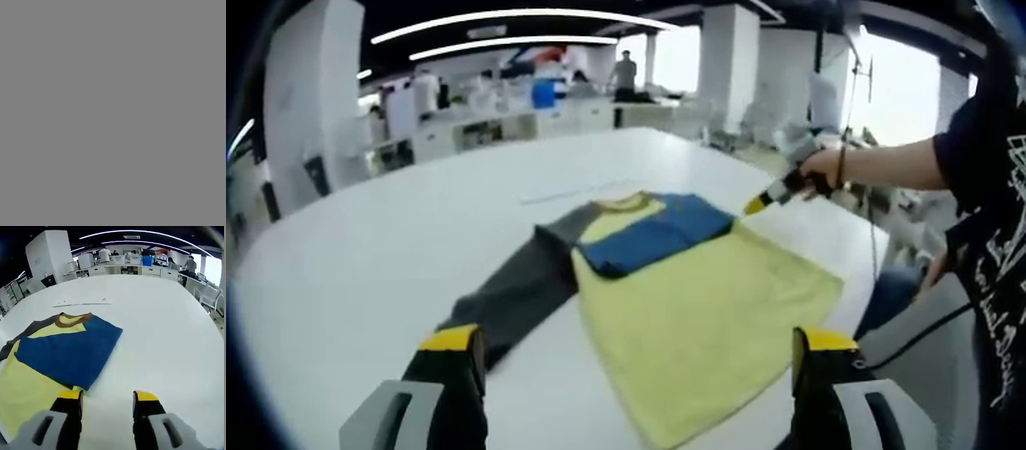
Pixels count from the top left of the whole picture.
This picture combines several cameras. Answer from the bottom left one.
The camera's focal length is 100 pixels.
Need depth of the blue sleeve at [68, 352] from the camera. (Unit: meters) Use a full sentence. The range from the camera to the blue sleeve at [68, 352] is 0.193 meters.
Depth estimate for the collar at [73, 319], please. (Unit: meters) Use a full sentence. Seen from the camera, the collar at [73, 319] lies at a depth of 0.281 meters.
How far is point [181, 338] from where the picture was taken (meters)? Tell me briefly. The depth of point [181, 338] is 0.199 meters.
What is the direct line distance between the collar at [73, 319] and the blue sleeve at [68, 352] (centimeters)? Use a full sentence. The segment joining the collar at [73, 319] and the blue sleeve at [68, 352] has a length of 12.7 centimeters.
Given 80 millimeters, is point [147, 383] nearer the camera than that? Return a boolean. false
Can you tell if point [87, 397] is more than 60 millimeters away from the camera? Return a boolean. true
